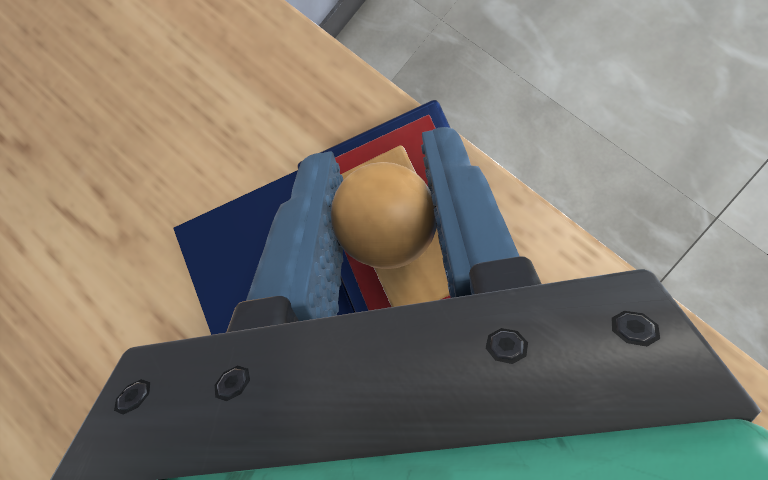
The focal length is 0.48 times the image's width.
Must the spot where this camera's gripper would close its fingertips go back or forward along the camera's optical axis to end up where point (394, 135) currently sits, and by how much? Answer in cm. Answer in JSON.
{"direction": "forward", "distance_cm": 5.7}

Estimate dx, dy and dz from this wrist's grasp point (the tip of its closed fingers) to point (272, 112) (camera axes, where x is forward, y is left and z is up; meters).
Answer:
(0.081, 0.058, 0.044)

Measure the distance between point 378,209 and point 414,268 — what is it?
0.06m

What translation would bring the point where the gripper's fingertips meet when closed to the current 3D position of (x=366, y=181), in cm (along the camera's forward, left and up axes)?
(-2.9, 0.4, -0.9)

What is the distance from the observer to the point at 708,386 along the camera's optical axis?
3.7 centimetres

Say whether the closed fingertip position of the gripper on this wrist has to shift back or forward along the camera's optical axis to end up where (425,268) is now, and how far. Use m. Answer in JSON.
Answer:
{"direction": "forward", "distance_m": 0.023}

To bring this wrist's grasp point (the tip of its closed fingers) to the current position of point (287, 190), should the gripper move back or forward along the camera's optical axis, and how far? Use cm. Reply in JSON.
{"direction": "forward", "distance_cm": 7.6}

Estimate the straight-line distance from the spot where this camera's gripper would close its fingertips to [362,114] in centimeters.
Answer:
8.5

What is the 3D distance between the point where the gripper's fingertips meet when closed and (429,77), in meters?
0.94

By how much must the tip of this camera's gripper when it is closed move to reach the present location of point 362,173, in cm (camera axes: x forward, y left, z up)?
(-2.7, 0.5, -0.7)

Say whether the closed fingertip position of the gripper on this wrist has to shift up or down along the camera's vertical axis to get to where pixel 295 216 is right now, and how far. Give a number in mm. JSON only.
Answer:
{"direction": "down", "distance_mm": 17}

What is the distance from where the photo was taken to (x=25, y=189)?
0.22m

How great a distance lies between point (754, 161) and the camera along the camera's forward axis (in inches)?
33.62

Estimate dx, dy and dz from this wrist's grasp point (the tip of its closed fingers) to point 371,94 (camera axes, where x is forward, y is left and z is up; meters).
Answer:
(0.074, 0.006, 0.051)

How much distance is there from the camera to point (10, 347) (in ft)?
0.70

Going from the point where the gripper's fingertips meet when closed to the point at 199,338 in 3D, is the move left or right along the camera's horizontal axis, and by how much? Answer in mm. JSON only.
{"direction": "left", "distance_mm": 27}

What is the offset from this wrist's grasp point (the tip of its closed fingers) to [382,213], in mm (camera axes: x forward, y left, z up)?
(-31, 0, -17)

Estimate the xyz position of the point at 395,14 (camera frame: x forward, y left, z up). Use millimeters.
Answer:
(985, -30, 585)
